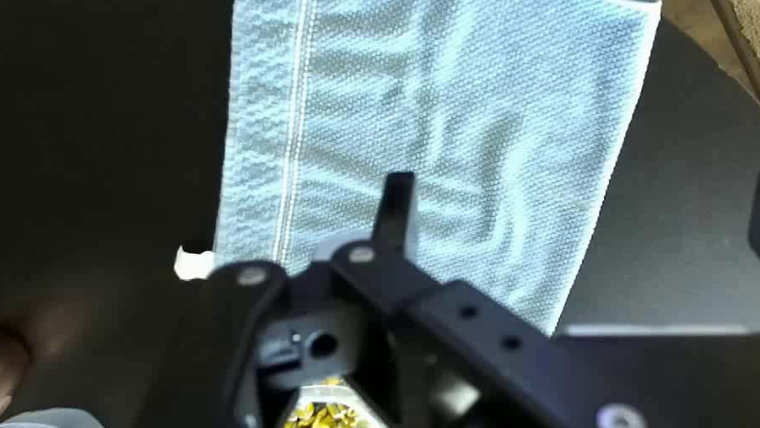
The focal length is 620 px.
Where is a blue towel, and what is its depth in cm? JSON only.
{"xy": [469, 63], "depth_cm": 50.6}
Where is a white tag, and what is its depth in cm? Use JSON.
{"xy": [195, 262], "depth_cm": 61.1}
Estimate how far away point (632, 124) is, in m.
0.522
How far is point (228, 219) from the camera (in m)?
0.583
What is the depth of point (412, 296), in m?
0.098
